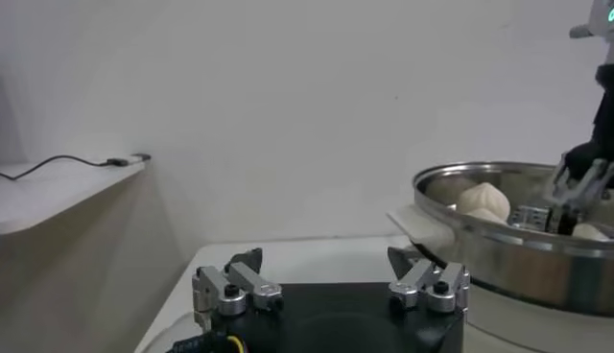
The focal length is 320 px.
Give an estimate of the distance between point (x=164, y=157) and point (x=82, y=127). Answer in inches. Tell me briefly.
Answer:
That's roughly 7.4 inches.
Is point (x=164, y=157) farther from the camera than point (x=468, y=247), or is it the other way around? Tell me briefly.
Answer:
Farther: point (x=164, y=157)
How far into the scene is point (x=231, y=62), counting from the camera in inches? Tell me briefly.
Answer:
Maybe 26.0 inches.
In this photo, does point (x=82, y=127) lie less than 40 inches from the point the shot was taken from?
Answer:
Yes
